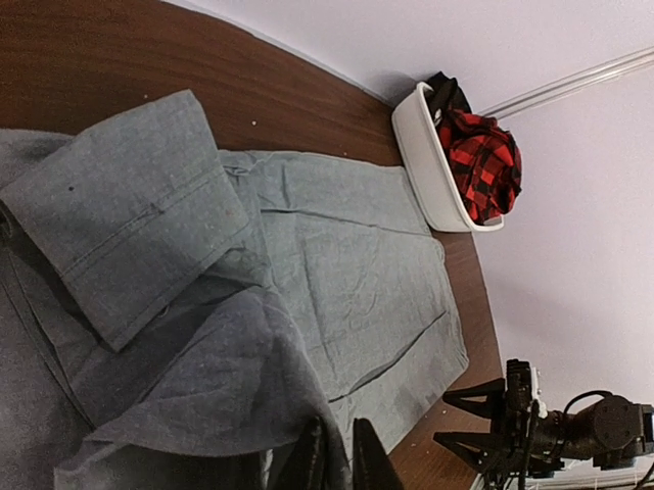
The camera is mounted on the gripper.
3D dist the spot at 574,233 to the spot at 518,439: 56.6 centimeters
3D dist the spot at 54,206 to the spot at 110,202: 3.1 centimeters
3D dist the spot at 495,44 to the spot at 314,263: 52.0 centimeters
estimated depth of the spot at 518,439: 29.9 centimeters
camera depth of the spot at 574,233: 66.3 centimeters
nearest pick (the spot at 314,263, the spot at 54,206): the spot at 54,206
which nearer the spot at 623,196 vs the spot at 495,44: the spot at 495,44
